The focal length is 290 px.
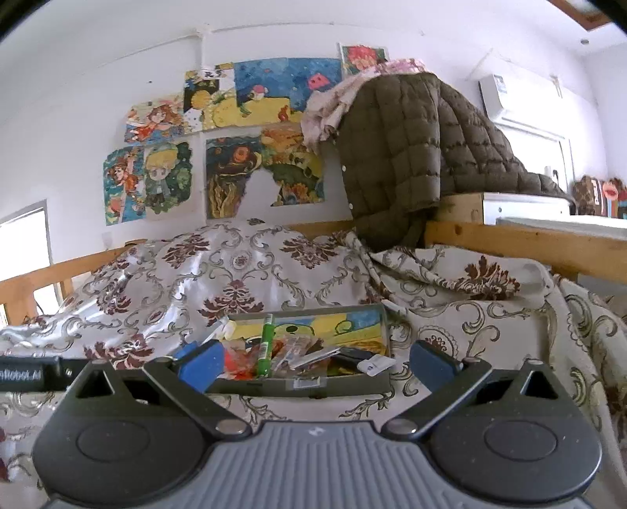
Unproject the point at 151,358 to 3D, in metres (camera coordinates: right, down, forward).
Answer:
(-0.308, 0.160, 0.460)

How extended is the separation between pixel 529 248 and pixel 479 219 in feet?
0.66

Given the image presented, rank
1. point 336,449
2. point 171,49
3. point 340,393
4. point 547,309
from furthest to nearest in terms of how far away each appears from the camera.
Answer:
point 171,49, point 340,393, point 547,309, point 336,449

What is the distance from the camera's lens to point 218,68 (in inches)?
43.22

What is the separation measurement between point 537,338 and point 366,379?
222 mm

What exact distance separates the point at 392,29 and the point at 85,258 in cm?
181.8

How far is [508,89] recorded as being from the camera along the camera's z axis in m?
1.10

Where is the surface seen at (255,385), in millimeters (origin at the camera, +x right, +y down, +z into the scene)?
(-84, 155, 371)

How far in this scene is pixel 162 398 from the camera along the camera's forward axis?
0.217 ft

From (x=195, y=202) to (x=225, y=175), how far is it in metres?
0.18

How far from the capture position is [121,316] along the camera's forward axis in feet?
2.01

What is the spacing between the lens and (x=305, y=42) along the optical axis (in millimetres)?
1124

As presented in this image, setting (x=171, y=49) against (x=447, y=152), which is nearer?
(x=447, y=152)

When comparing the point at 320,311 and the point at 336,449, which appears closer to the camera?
the point at 336,449

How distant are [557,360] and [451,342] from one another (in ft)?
0.60

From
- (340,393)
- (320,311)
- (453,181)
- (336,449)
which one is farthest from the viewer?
(453,181)

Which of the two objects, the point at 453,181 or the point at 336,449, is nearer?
the point at 336,449

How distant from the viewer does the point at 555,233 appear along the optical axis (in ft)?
1.12

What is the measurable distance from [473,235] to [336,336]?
36.4 centimetres

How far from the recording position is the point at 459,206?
0.65m

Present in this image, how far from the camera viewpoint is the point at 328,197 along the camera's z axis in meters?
1.27

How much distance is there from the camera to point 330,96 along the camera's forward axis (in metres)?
0.97

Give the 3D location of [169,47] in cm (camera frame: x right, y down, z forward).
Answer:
(-77.7, -118.0, 103.0)
